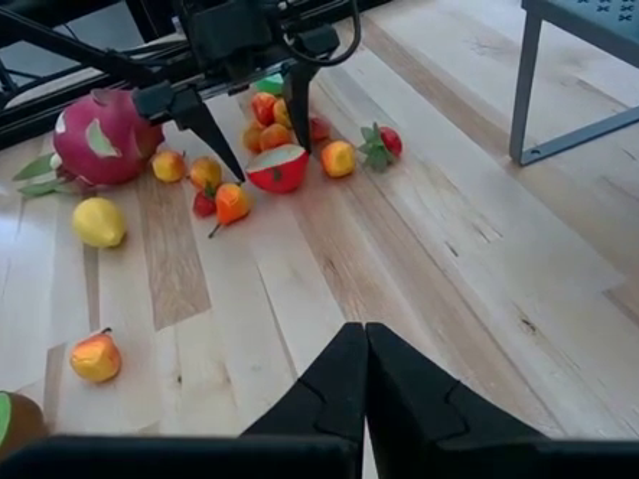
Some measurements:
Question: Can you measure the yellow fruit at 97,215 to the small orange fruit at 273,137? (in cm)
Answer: Roughly 17.6 cm

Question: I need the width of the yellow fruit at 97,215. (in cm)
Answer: Roughly 4.3 cm

